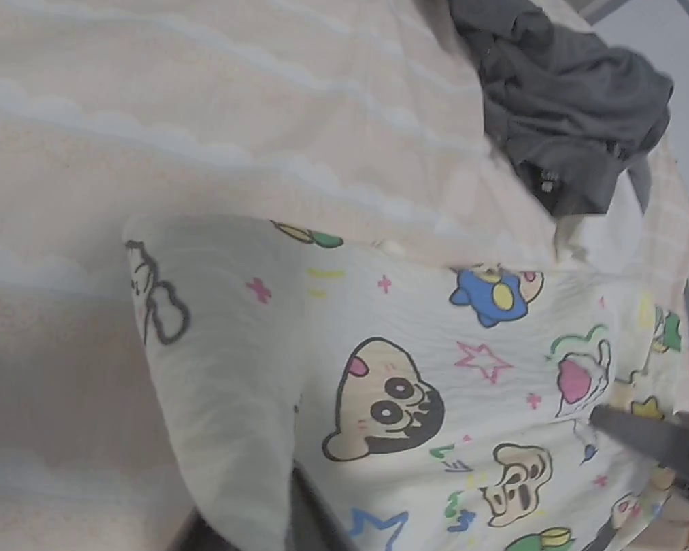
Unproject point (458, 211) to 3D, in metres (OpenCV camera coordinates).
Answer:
(0.081, -0.044, 0.248)

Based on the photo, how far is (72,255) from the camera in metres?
0.112

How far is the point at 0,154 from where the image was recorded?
99 mm

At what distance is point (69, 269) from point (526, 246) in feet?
1.051

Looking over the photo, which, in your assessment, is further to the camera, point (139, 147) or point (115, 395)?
point (139, 147)

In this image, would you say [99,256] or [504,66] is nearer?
[99,256]

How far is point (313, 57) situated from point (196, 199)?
14.0cm

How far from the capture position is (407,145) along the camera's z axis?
23.8 centimetres

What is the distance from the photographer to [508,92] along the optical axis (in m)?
0.290

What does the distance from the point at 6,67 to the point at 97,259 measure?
11.4cm

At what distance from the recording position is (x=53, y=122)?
0.115 metres

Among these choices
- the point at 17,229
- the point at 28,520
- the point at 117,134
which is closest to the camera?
the point at 28,520

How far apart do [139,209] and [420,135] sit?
0.200 m

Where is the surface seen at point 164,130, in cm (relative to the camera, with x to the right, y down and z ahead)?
(-8.3, -7.0, 14.6)

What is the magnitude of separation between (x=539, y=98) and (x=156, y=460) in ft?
1.186

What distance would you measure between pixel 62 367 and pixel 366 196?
174 millimetres

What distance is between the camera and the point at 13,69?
0.346 feet

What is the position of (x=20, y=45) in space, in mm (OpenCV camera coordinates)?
(-154, -120, 109)

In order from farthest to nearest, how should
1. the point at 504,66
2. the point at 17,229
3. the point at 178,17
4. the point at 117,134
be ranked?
the point at 504,66, the point at 178,17, the point at 117,134, the point at 17,229

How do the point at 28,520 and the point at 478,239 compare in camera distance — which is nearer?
the point at 28,520

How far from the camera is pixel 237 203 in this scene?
0.158 m

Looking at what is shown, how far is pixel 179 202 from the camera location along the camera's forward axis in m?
0.143

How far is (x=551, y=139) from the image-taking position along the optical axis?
27.8 centimetres
